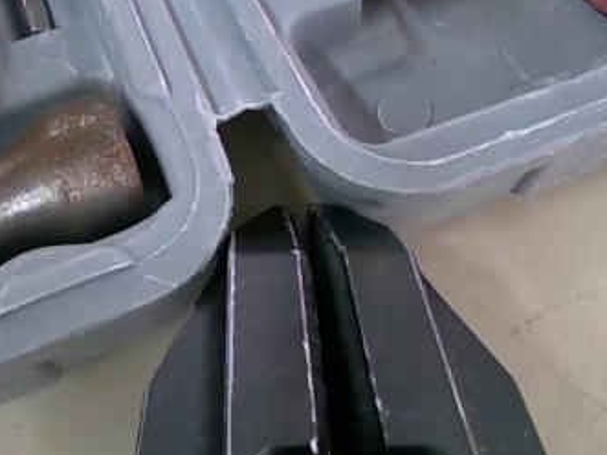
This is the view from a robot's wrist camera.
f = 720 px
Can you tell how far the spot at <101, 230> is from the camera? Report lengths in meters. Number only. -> 0.087
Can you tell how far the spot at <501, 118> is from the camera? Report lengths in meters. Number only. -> 0.089
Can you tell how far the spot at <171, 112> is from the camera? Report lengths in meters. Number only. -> 0.088
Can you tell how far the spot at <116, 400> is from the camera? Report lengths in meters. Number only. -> 0.096
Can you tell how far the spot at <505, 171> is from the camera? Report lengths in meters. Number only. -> 0.088
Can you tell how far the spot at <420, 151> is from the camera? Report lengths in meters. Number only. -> 0.087
